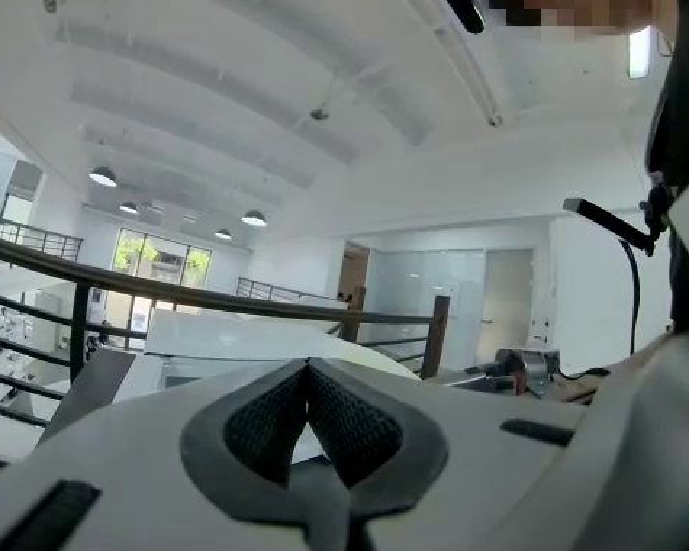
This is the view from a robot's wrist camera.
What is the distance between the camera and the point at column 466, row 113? 248 cm
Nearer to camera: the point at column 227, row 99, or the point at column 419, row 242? the point at column 227, row 99
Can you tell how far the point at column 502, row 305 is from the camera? 393 cm
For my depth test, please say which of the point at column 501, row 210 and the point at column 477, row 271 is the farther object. the point at column 477, row 271
